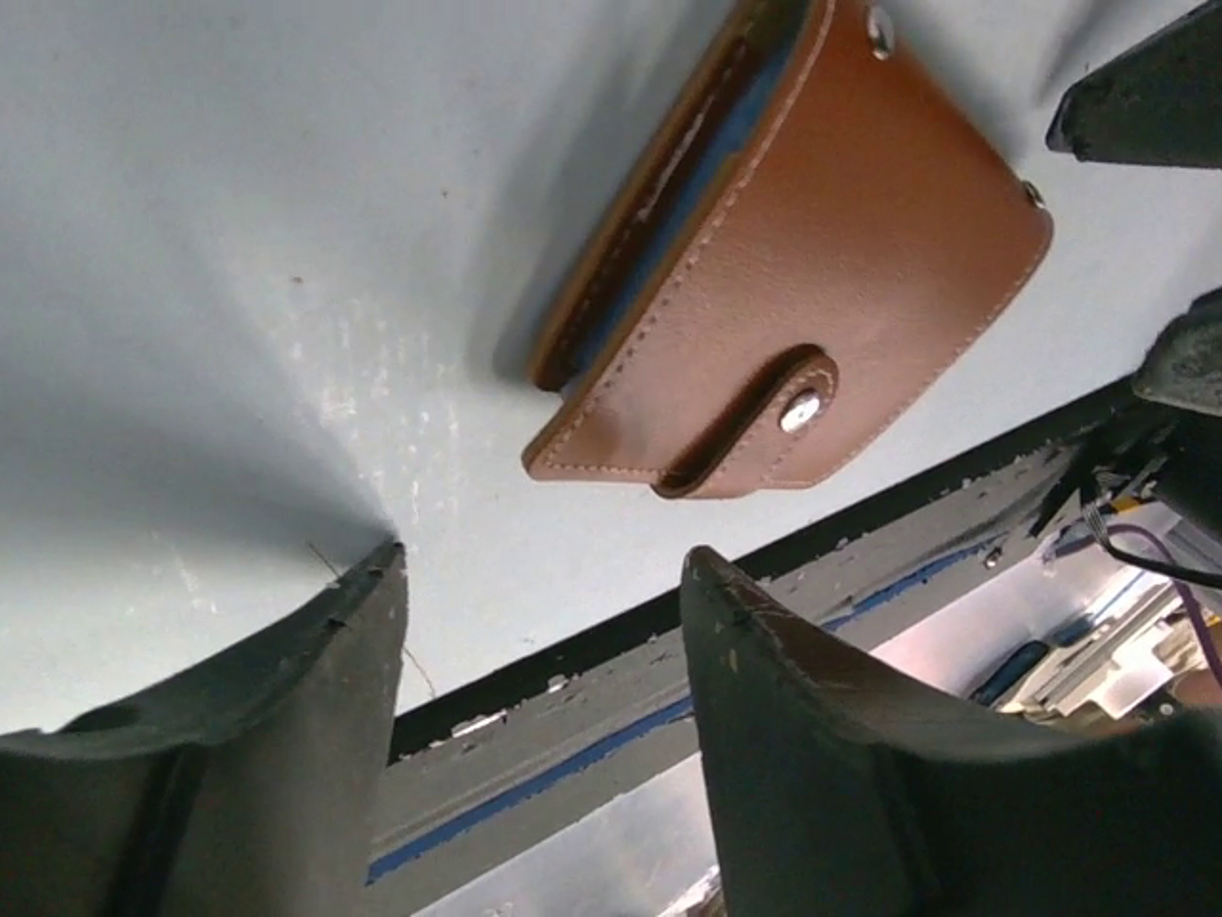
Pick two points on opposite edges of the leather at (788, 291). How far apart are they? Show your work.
Actual size ≈ 8.3 cm
Opposite edges: (663, 494), (925, 72)
Size in pixels = √((925 - 663)² + (494 - 72)²) = 497 px
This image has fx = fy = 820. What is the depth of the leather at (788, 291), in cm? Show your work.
Depth = focal length × actual size / size in pixels = 820 × 8.3 / 497 = 13.7 cm
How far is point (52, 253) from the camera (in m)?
0.084
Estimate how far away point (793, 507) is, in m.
0.238
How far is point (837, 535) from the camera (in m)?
0.272
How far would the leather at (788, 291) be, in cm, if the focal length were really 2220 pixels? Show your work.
Depth = focal length × actual size / size in pixels = 2220 × 8.3 / 497 = 37.1 cm
